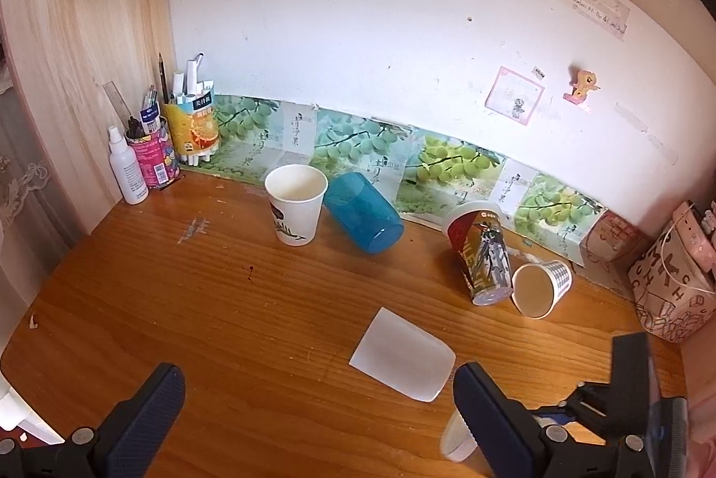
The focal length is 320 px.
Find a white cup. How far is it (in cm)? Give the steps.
Pixel: (403, 362)
Edge pixels: (389, 387), (422, 329)
Span in pixels = √((422 − 389)² + (387 − 329)²) = 67 px
Actual span ≈ 6.2 cm
Distance = focal length × actual span ÷ span in pixels = 320 × 6.2 ÷ 67 = 29.6 cm
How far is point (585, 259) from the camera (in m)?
0.44
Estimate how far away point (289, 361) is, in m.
0.32
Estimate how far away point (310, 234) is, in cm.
41.0
